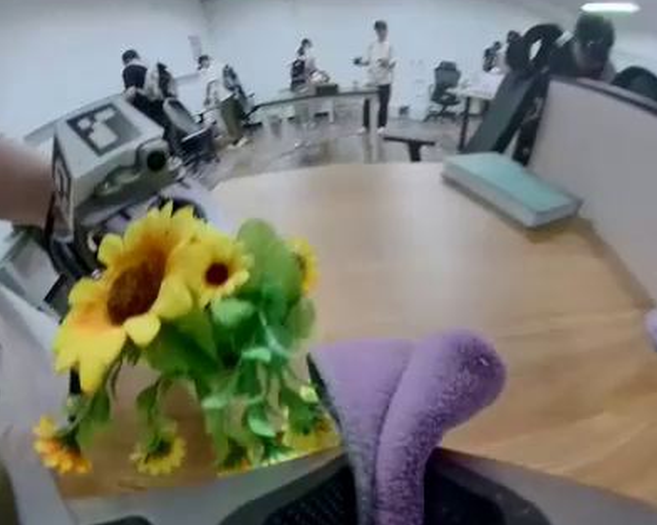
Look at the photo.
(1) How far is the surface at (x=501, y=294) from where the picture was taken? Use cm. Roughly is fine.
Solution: Around 25 centimeters
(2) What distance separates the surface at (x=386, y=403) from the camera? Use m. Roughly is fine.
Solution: Around 0.08 meters
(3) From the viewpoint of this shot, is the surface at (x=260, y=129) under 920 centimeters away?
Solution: Yes
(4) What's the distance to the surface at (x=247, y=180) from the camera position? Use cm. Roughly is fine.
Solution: Around 63 centimeters
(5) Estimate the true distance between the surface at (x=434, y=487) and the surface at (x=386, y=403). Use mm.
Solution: Around 34 millimeters
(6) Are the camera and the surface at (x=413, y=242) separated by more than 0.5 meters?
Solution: No
